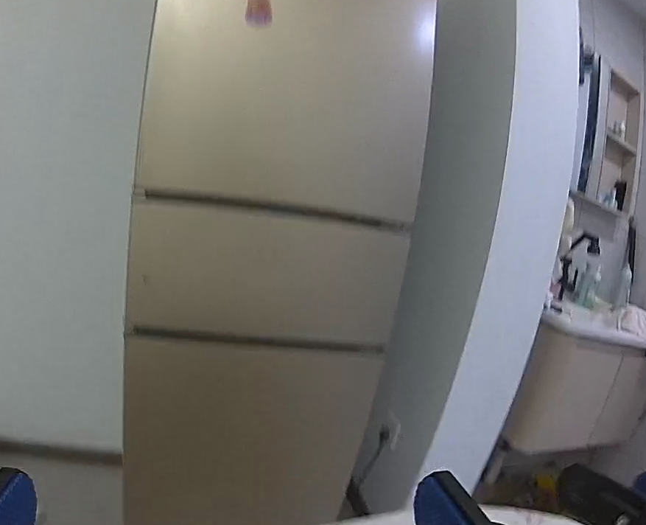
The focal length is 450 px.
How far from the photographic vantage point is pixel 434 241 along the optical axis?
1.247 m

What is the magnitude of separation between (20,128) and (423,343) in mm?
1283

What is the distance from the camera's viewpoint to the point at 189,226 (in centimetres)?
74.1

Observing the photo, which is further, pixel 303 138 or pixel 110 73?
pixel 110 73

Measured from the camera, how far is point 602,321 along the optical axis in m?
1.414

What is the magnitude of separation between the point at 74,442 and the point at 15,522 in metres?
1.512

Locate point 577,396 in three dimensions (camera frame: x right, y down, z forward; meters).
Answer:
(0.826, 0.366, 1.225)

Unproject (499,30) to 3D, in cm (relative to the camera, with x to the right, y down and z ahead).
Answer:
(47.6, -59.7, 99.0)

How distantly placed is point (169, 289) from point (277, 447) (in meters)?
0.400

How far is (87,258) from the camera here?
1169mm

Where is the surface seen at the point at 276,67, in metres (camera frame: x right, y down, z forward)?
(-0.064, -0.337, 0.730)

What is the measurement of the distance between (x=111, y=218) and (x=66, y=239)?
0.147 metres

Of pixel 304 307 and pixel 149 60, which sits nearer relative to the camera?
pixel 149 60

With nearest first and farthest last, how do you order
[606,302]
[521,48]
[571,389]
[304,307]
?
[304,307], [521,48], [571,389], [606,302]

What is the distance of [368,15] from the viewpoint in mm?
756

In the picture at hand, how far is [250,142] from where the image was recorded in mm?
742

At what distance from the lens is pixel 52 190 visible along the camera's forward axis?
3.606 feet

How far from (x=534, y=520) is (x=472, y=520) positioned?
456 millimetres

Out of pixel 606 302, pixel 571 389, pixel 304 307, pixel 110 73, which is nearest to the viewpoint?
pixel 304 307

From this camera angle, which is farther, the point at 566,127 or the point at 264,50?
the point at 566,127

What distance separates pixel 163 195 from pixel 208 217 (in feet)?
0.273

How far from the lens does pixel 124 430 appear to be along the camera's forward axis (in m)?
0.781

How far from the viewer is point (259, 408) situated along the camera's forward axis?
2.773ft
